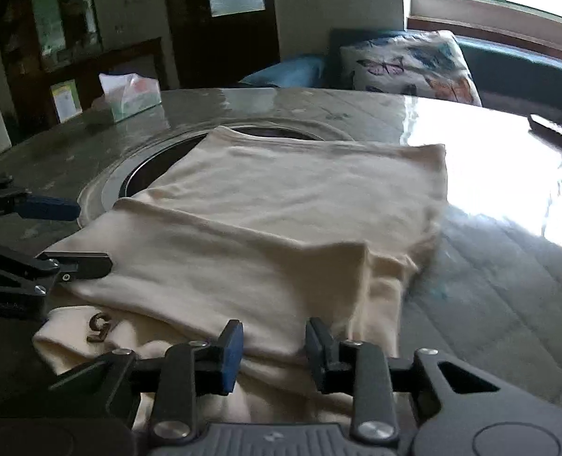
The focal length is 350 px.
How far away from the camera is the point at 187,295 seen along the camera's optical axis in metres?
0.20

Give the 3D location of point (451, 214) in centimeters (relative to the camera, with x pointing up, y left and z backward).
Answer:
(1.2, -14.2, -26.6)

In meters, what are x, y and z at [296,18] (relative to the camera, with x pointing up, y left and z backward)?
(1.292, -0.104, -1.861)

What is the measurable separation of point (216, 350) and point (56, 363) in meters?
0.12

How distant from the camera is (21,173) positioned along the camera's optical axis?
18.56 inches

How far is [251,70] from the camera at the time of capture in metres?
2.31

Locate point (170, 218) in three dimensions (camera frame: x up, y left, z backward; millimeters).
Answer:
(8, 86, -261)

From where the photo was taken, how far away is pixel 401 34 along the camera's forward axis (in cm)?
155.9

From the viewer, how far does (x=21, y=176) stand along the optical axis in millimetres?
457

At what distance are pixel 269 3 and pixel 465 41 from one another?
3.930ft

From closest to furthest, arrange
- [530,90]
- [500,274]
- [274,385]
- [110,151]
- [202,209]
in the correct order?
[274,385] → [500,274] → [202,209] → [110,151] → [530,90]

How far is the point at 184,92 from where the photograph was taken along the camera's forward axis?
0.72m

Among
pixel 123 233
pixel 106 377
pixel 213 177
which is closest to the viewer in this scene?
pixel 106 377

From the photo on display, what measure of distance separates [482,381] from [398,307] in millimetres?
115

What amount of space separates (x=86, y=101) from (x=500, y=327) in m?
3.66

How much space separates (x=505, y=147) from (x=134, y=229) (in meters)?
0.44

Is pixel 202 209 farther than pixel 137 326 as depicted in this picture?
Yes

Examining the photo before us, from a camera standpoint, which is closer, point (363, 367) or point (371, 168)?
point (363, 367)

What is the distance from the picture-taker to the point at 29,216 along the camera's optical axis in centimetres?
22.0

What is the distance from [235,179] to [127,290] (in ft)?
0.57

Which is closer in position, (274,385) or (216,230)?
(274,385)

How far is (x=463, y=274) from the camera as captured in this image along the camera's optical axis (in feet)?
0.69

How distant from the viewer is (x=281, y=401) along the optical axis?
145mm
